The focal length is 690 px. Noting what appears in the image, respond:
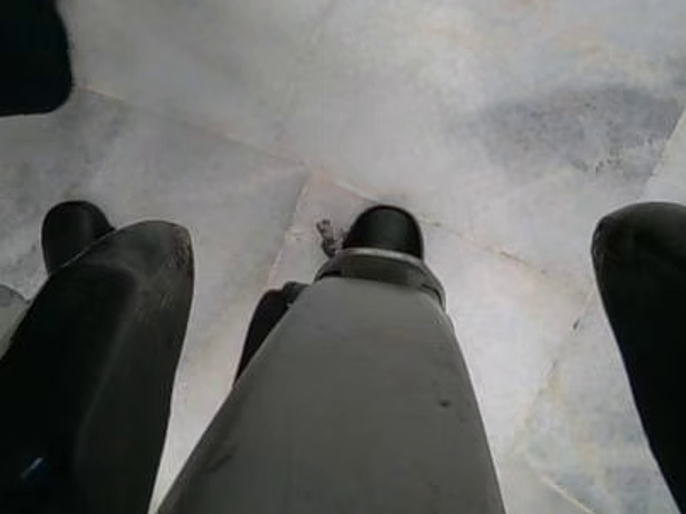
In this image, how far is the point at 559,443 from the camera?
0.638 m

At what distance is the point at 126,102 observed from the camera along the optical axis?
1.969 ft

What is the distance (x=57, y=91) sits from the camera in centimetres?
54.8

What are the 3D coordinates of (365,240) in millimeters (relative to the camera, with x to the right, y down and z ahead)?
(18, -14, 574)

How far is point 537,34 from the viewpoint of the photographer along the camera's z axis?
59.5 centimetres

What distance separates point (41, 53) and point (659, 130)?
0.516 m

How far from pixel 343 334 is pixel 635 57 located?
52.1cm

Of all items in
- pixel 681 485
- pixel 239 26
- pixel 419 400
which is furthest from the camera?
pixel 239 26

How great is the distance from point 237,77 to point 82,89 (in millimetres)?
141

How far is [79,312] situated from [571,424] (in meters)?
0.630

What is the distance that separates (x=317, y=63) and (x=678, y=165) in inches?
12.84

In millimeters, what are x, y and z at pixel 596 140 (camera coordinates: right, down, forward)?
(220, -102, 607)

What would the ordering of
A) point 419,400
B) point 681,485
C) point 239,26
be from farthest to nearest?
1. point 239,26
2. point 419,400
3. point 681,485

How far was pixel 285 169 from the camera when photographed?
0.609 m

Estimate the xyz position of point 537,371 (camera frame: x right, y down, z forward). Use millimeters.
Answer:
(174, 103, 631)

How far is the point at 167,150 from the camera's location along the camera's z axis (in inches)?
23.88

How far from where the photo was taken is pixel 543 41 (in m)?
0.595

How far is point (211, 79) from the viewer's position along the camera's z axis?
59.8 centimetres

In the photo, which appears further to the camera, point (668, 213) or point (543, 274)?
point (543, 274)

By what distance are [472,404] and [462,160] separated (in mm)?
460

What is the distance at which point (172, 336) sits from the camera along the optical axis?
8.7 cm

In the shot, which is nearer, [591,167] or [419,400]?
[419,400]

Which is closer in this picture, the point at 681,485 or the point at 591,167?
the point at 681,485
